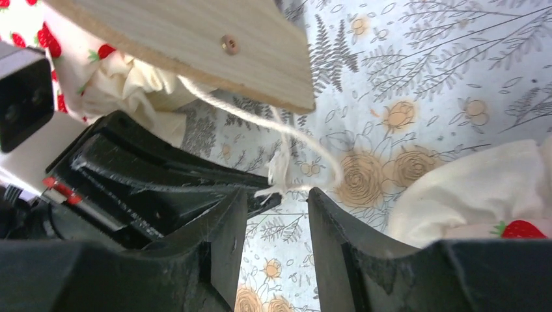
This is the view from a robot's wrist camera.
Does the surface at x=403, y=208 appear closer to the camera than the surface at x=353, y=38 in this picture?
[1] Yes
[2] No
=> [1]
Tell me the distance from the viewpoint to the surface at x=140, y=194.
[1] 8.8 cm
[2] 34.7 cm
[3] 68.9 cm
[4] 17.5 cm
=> [4]
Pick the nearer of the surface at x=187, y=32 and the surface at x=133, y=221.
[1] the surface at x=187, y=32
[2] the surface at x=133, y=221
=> [1]
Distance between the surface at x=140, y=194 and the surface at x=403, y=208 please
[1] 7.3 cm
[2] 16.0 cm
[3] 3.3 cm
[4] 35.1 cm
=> [2]
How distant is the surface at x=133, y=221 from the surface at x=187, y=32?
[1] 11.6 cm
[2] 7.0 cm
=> [1]
